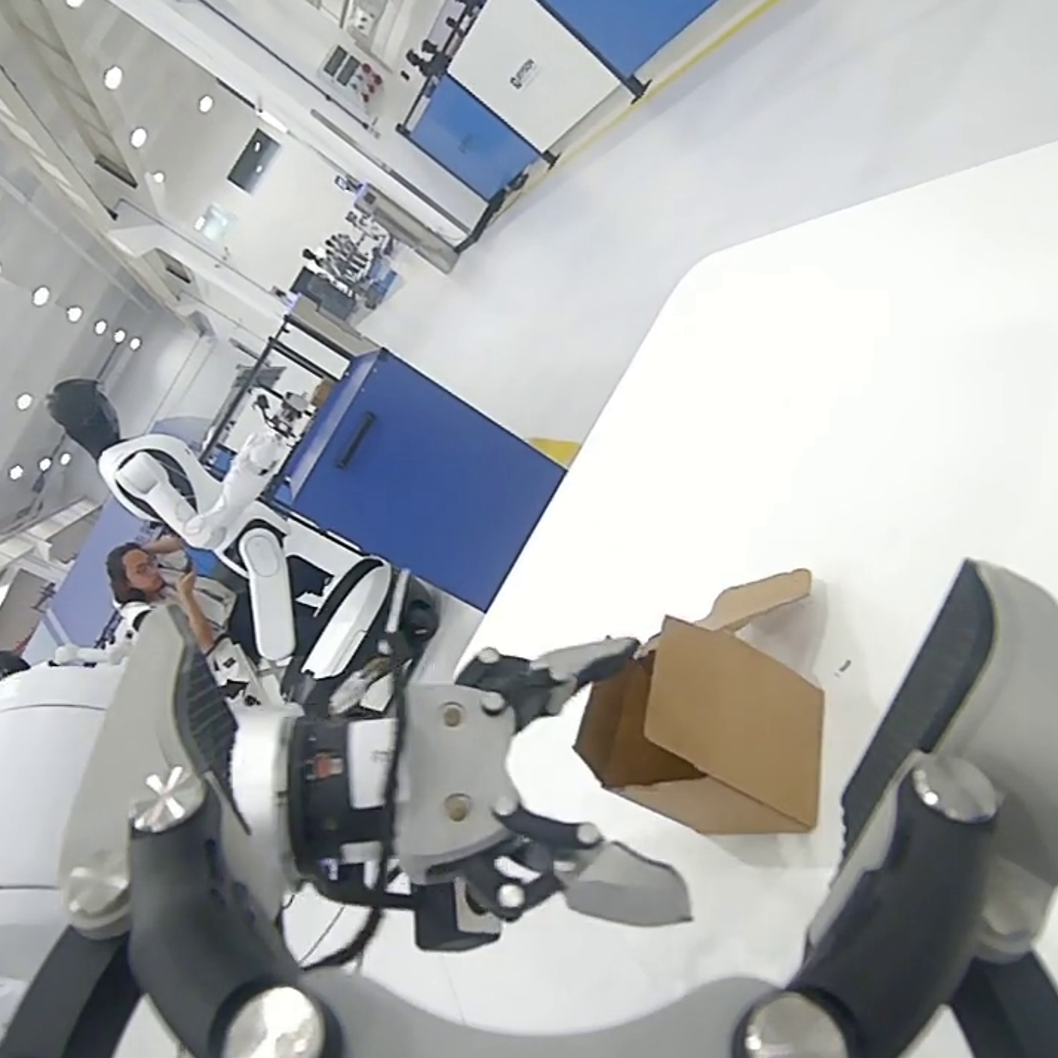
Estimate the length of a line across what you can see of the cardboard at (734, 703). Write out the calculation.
Physical span ≈ 13.2 cm
Endpoints: (585, 710), (823, 700)
Span in pixels = √((823 − 585)² + (710 − 700)²) = 238 px
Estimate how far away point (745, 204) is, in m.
2.408
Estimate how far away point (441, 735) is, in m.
0.281
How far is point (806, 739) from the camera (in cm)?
38.4
